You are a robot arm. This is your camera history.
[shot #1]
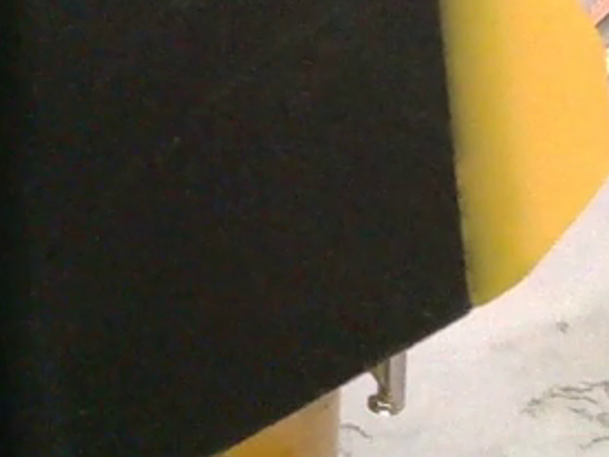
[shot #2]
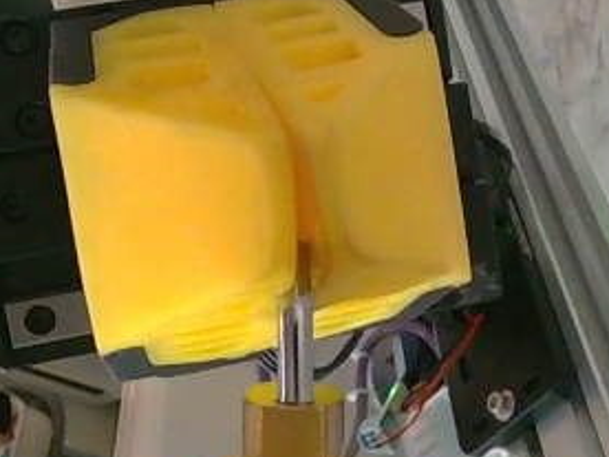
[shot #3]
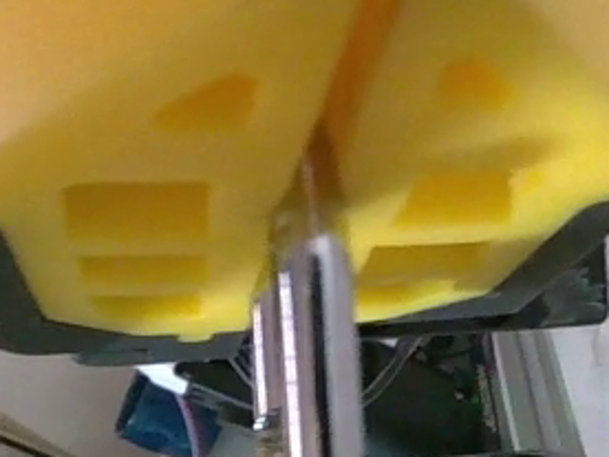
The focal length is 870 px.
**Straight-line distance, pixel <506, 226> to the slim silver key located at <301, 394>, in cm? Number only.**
2.1

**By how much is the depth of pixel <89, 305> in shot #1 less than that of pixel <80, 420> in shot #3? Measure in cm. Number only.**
217.0

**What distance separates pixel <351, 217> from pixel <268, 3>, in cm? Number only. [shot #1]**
1.6

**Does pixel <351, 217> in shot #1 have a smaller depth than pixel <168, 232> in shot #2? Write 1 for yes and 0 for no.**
1

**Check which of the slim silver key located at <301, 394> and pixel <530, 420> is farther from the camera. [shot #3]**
pixel <530, 420>

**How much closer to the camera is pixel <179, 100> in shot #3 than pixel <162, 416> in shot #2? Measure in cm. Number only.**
78.9

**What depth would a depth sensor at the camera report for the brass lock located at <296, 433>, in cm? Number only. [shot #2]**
8.7

